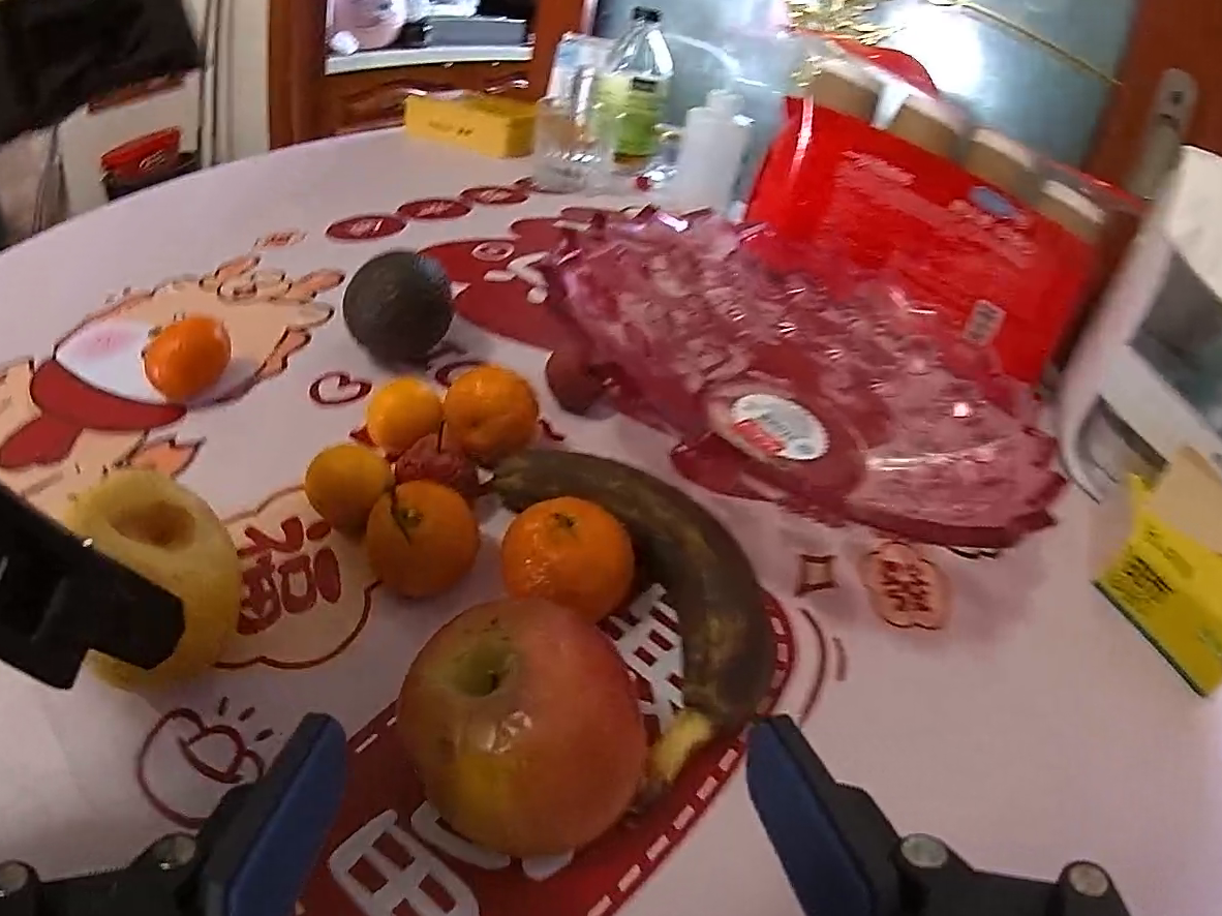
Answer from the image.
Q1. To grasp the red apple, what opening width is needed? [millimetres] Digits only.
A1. 58

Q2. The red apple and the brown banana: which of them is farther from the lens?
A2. brown banana

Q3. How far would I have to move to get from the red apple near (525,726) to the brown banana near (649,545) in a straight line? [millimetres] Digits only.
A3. 102

